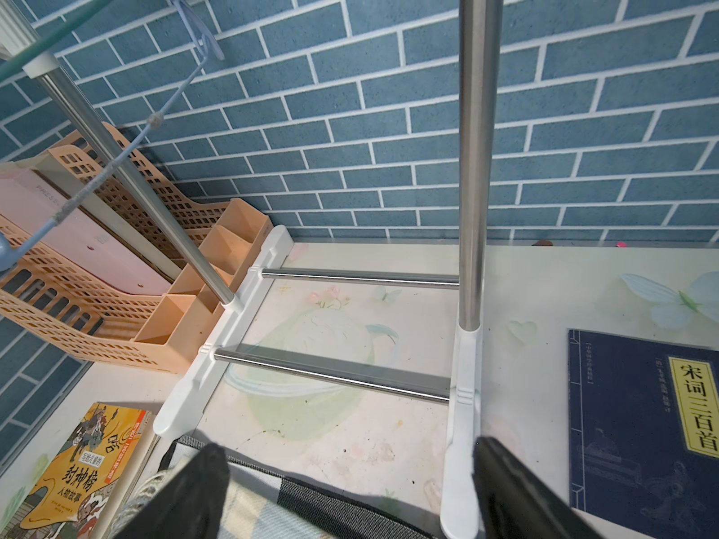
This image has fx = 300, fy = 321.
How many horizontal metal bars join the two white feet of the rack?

Two bars

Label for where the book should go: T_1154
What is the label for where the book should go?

The book should go to T_1154.

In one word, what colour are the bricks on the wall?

Blue

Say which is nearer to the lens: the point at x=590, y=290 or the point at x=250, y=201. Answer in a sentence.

Looking at the point at x=590, y=290 and the point at x=250, y=201, the camera sits closer to the point at x=590, y=290.

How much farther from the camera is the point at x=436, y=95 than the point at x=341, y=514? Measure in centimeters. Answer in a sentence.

The depth of the point at x=436, y=95 exceeds that of the point at x=341, y=514 by 11.6 cm.

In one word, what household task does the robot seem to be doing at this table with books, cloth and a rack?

Tidying

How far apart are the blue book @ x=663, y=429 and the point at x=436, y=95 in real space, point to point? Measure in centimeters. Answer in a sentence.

Measured in 3D, the distance from the blue book @ x=663, y=429 to the point at x=436, y=95 is 42.7 cm.

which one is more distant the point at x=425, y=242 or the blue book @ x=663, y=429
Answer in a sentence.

Of the two, the point at x=425, y=242 and the blue book @ x=663, y=429, the farther is the point at x=425, y=242.

